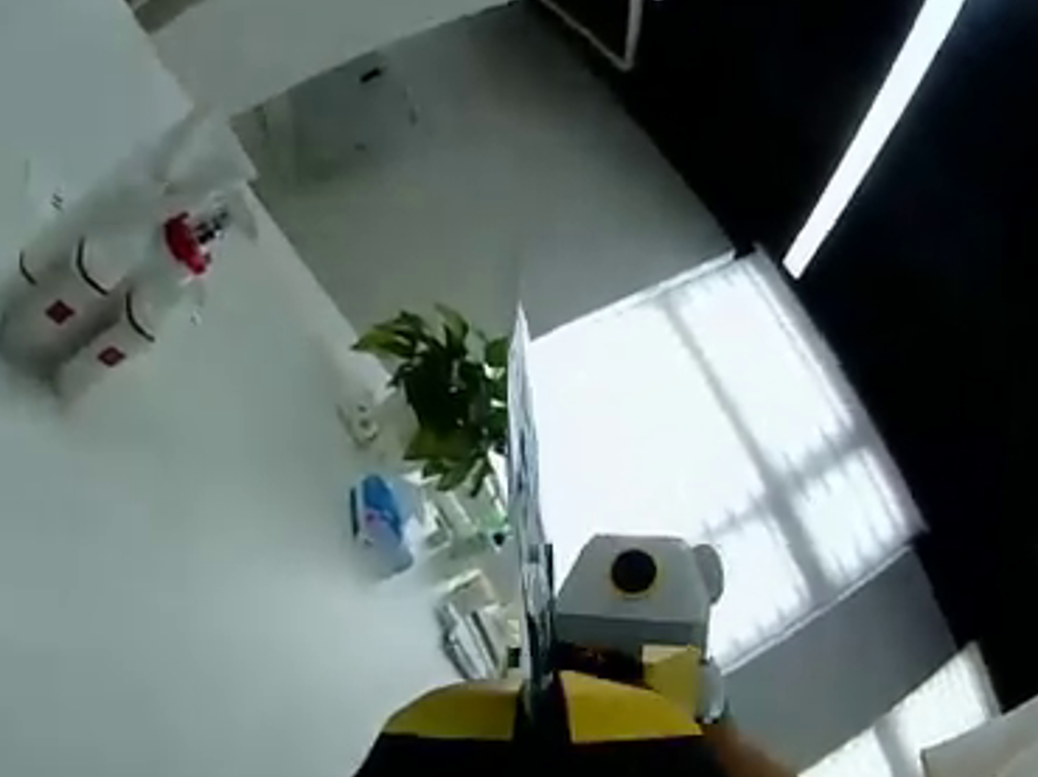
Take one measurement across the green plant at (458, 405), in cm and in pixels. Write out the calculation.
Physical size ≈ 34.6 cm
Opposite edges: (416, 315), (489, 470)
Apparent size = √((489 − 416)² + (470 − 315)²) = 171 px
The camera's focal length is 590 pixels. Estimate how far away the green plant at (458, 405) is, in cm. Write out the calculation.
Distance = focal length × physical size ÷ apparent size = 590 × 34.6 ÷ 171 = 119.4 cm
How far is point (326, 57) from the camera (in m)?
2.33
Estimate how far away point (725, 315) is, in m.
2.74
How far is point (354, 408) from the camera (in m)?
1.08
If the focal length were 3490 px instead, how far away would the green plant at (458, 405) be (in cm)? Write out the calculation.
Distance = focal length × physical size ÷ apparent size = 3490 × 34.6 ÷ 171 = 706.2 cm
